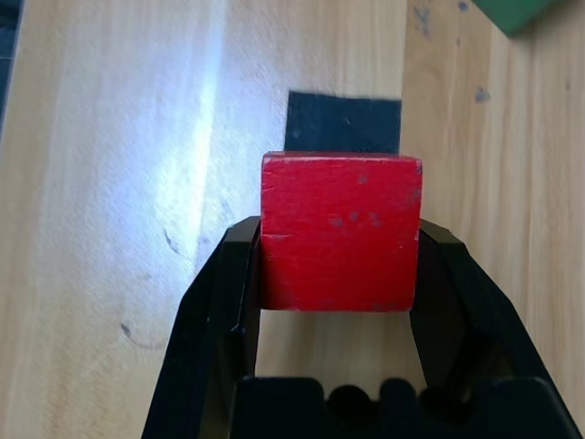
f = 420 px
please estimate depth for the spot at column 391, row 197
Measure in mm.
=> about 106 mm
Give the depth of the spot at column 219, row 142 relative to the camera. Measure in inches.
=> about 7.2 in
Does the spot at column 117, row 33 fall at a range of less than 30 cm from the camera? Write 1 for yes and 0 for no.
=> 1
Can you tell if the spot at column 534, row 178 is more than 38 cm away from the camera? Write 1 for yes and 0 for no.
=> 0
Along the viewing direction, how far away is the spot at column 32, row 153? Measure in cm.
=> about 18.5 cm
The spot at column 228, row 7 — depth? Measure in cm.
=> about 18.7 cm
